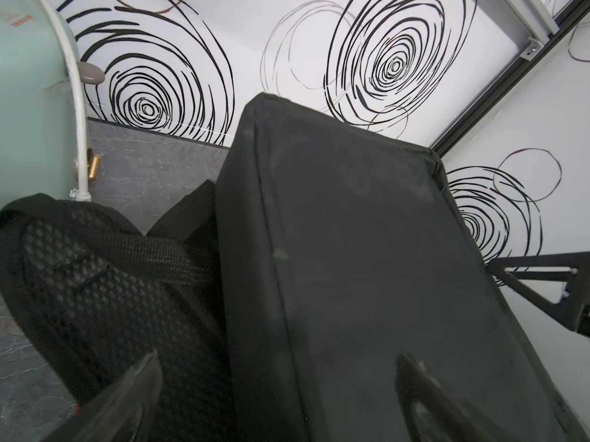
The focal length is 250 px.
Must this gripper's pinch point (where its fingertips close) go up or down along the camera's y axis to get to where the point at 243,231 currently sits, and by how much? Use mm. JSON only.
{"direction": "up", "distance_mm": 45}

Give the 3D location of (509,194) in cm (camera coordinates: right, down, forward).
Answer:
(52.9, -6.2, 65.8)

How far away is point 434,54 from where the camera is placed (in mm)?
547

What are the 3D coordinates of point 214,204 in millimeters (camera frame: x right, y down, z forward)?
(-67, -13, 199)

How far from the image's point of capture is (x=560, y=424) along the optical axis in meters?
0.227

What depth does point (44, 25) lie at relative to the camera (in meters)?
0.178

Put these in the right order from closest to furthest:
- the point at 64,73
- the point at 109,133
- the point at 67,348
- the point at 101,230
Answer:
the point at 67,348 → the point at 101,230 → the point at 64,73 → the point at 109,133

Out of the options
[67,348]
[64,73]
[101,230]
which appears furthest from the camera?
[64,73]

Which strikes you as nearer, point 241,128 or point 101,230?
point 101,230

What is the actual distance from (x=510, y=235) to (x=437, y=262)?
1.884ft

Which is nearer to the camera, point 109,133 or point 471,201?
point 109,133

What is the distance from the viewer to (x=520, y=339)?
0.269 metres

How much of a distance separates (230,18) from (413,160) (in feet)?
1.121

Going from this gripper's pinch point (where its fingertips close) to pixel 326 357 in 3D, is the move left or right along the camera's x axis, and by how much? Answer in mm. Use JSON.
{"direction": "right", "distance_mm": 23}

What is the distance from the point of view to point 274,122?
0.173 meters

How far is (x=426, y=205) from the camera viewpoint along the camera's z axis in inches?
11.01

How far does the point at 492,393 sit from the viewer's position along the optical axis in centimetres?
19.7

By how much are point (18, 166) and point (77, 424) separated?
0.244 meters

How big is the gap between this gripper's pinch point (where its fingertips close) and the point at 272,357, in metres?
0.020

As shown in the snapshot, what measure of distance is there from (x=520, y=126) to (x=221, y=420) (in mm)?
833

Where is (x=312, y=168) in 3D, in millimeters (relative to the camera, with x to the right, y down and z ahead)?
(12, -36, 184)

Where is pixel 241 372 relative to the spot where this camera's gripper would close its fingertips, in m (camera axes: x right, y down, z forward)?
(-0.020, 0.021, 0.028)

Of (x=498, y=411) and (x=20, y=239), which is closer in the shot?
(x=20, y=239)

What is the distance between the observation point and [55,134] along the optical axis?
0.201 m

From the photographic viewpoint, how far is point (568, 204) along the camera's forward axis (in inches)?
22.75

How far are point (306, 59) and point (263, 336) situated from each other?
0.484 m

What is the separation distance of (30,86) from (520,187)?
2.870 ft
